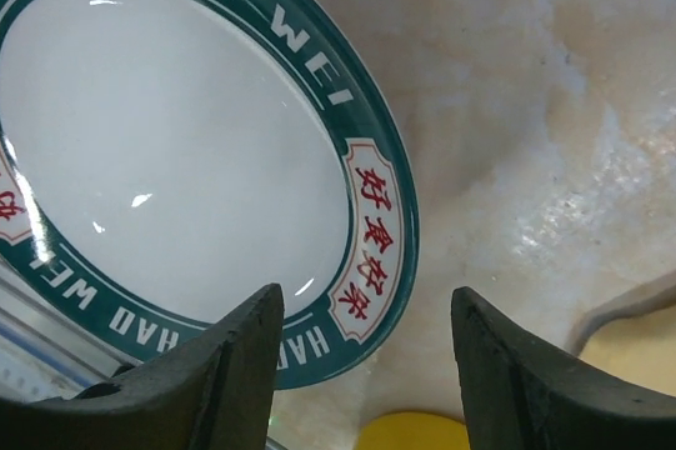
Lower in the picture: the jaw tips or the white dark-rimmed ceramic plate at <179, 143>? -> The jaw tips
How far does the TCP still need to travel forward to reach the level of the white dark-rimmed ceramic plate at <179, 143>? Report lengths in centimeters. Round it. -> 7 cm
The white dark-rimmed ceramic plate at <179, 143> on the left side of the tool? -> Yes
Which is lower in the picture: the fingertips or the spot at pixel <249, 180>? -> The fingertips
